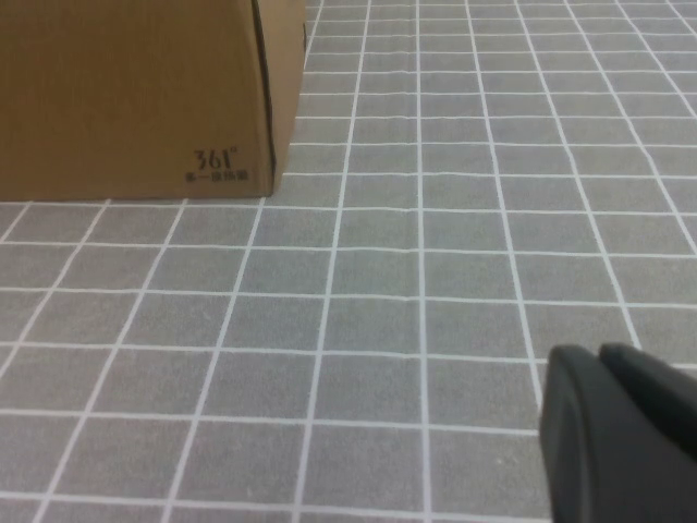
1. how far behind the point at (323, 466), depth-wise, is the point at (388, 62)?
About 0.291 meters.
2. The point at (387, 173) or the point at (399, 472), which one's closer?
The point at (399, 472).
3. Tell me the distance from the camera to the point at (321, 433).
About 0.268 meters.
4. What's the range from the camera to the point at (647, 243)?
About 0.357 meters.
